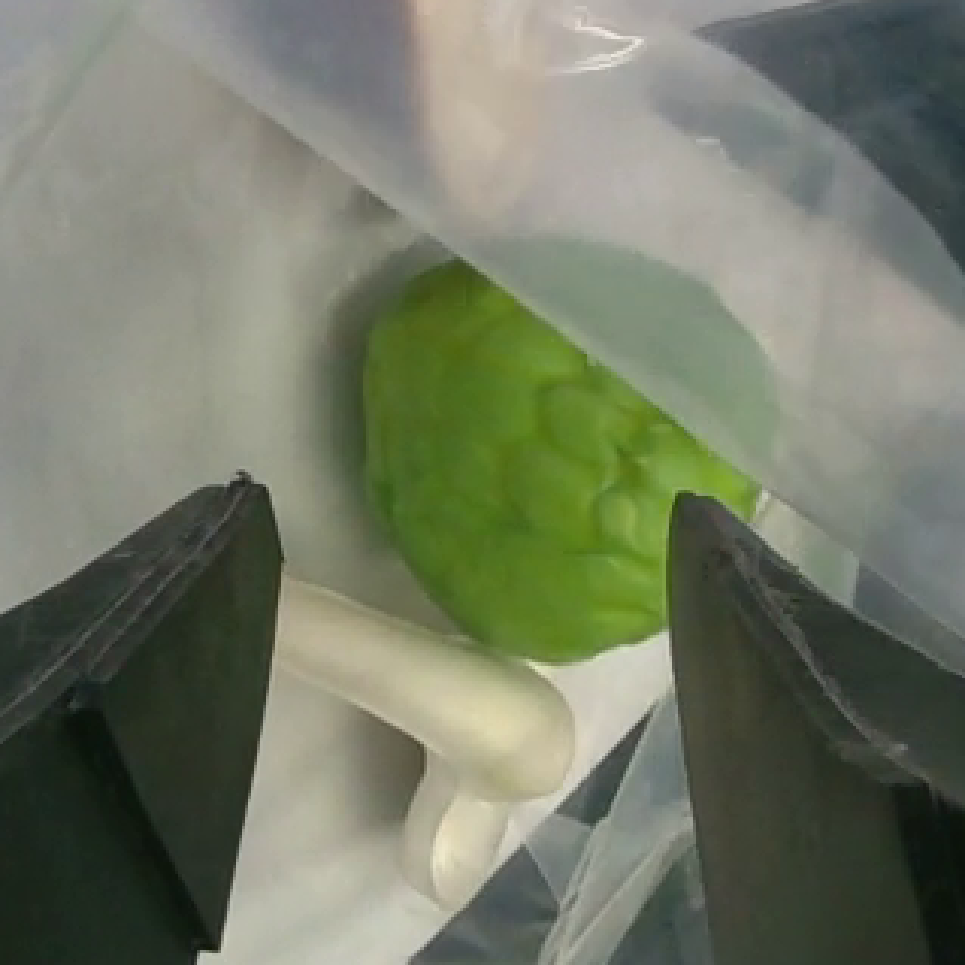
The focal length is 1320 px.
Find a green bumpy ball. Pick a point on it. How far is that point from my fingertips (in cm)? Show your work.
Where the fingertips would meet: pixel (466, 515), depth ≈ 14.9 cm
Green bumpy ball: pixel (530, 467), depth ≈ 21.3 cm
Ahead = object depth - fingertip depth = 21.3 - 14.9 = 6.4 cm
Right of the fingertips ≈ 0.8 cm
Down from the fingertips ≈ -0.1 cm
Total distance = √(ahead² + right² + down²) = √(6.4² + 0.8² + (-0.1)²) = 6.5 cm
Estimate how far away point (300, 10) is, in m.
0.20
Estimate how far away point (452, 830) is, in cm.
26.0
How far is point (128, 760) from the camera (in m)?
0.09
